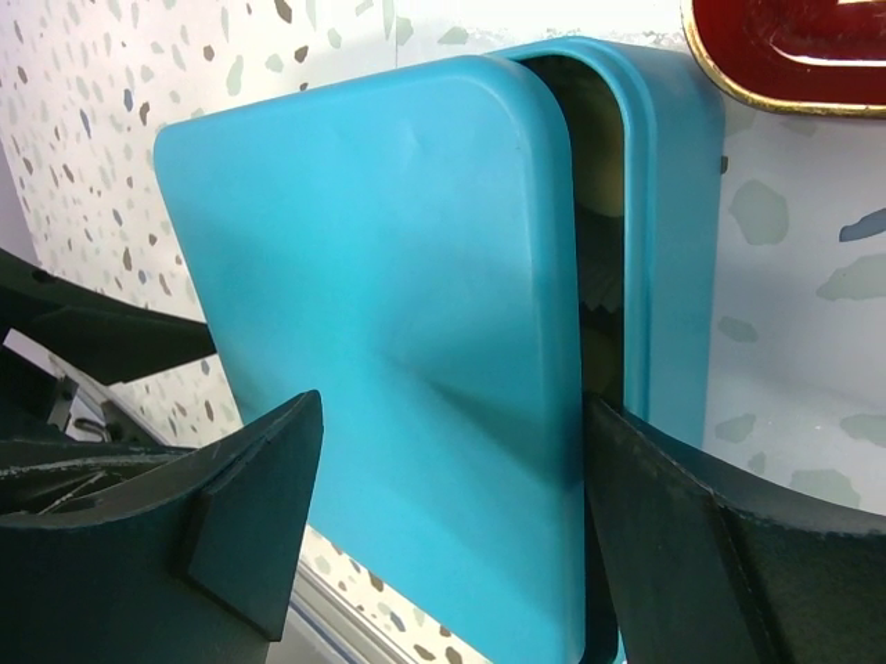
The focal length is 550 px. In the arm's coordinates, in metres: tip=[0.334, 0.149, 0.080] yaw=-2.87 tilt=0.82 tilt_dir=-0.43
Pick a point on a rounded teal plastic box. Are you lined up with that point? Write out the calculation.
Rounded teal plastic box: at (374, 224)
Spot straight below the gripper: (450, 405)
Gap right in the picture ≈ -0.024 m
Gap up in the picture ≈ 0.046 m
Picture right, in the arm's axes = (cos(yaw), sin(yaw)) = (cos(-2.87), sin(-2.87)) = (-0.963, -0.268)
Picture up, in the arm's axes = (-sin(yaw), cos(yaw)) = (0.268, -0.963)
Move = gap right * picture right + gap up * picture up = -0.024 * (-0.963, -0.268) + 0.046 * (0.268, -0.963) = (0.035, -0.038) m
New position = tip + move = (0.334, 0.149) + (0.035, -0.038) = (0.369, 0.111) m
Length of the move = sqrt(0.035^2 + (-0.038)^2) = 0.052 m
Lined up (within 0.02 m)? 0.052 >= 0.02, so no
